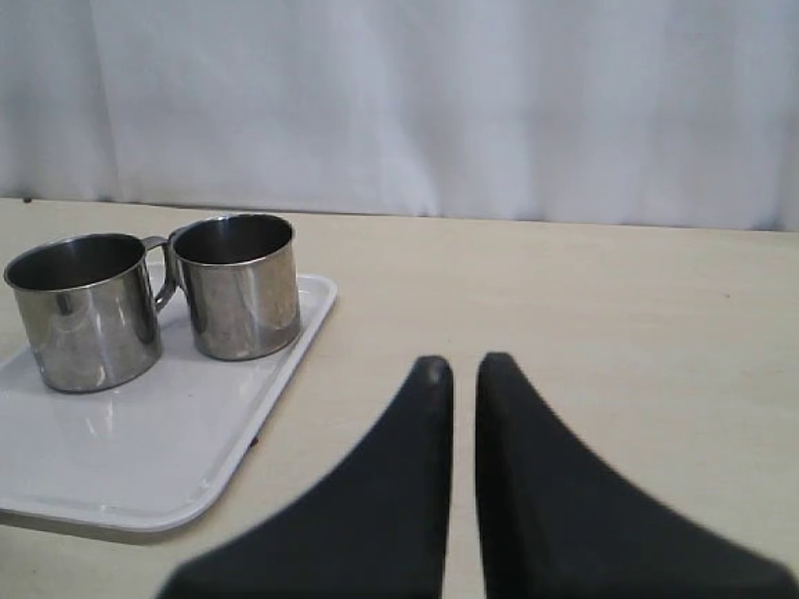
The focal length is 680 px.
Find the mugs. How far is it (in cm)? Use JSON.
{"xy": [85, 309], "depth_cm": 44.3}
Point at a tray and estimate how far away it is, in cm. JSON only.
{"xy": [154, 455], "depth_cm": 41.8}
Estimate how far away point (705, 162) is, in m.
0.701
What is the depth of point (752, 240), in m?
0.712
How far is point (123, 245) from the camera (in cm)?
49.0
